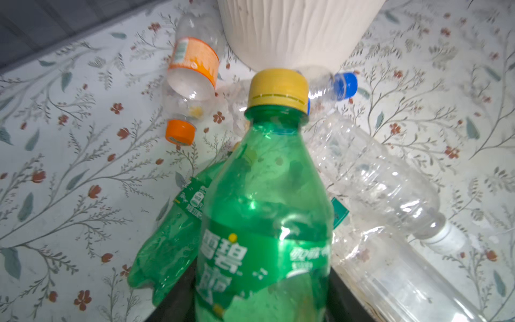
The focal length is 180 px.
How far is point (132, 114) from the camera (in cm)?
24.9
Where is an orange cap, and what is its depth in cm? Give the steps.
Location: (179, 129)
Opposite edges: (177, 144), (183, 120)
Span in pixels = √((183 − 177)² + (144 − 120)²) = 25 px
Physical span ≈ 2.6 cm
Distance from the camera = focal length × physical span ÷ span in pixels = 180 × 2.6 ÷ 25 = 18.7 cm
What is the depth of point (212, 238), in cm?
6.6
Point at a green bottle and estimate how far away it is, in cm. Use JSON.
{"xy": [263, 267], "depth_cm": 5.9}
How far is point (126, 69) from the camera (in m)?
0.27
